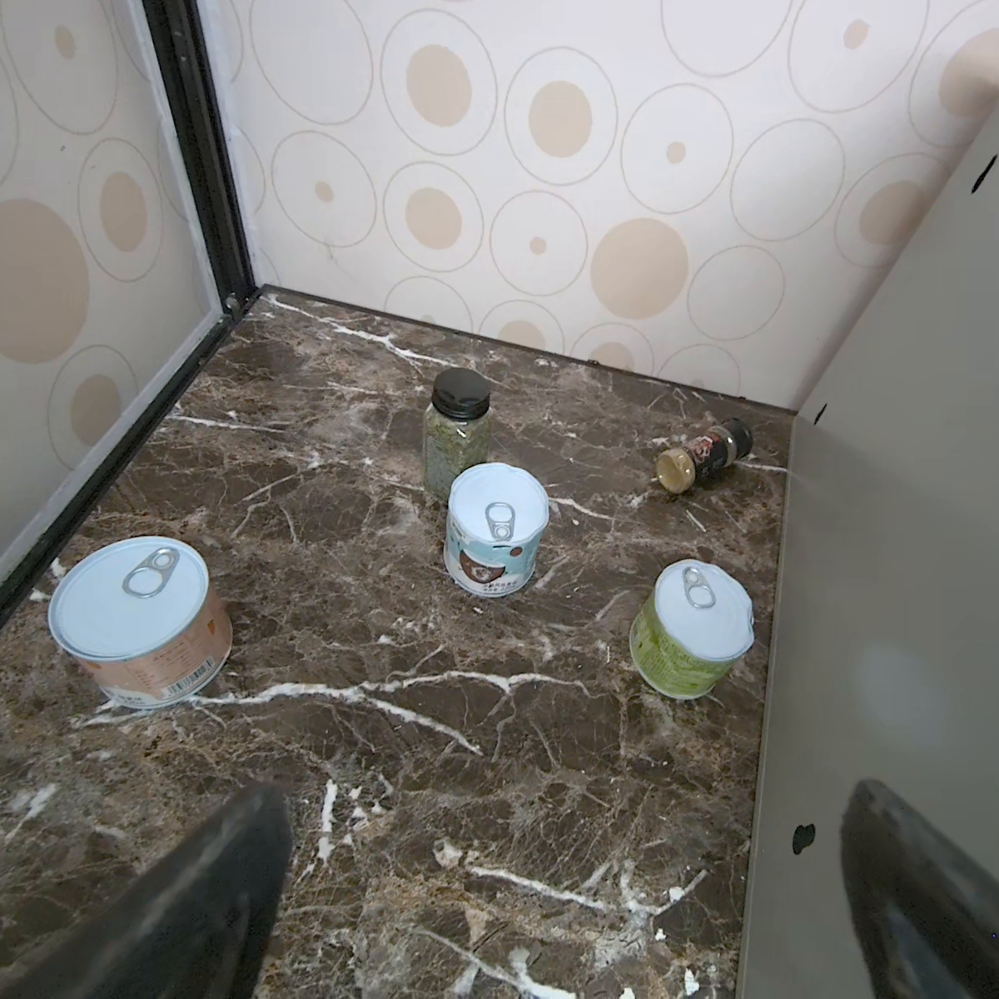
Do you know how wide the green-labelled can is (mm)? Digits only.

93

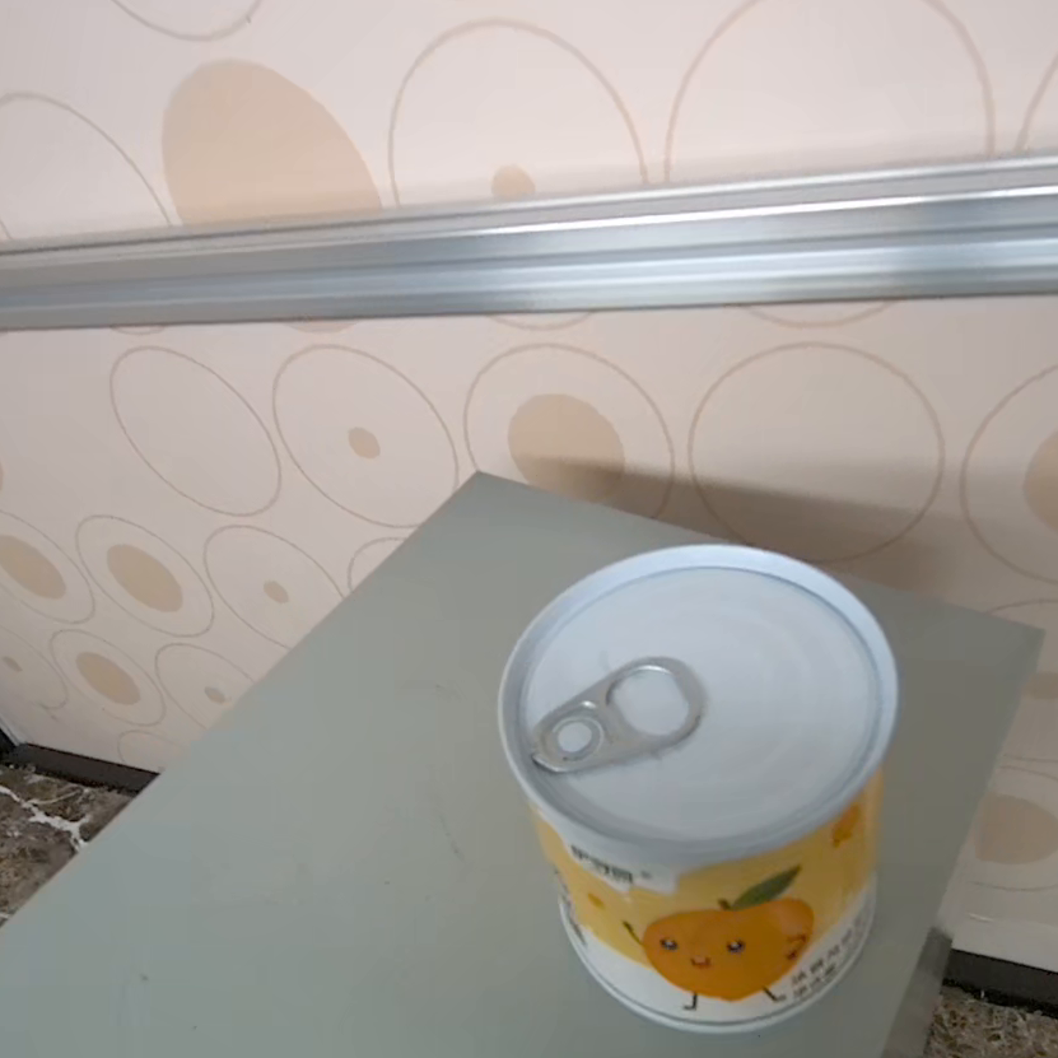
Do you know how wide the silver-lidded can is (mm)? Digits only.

66

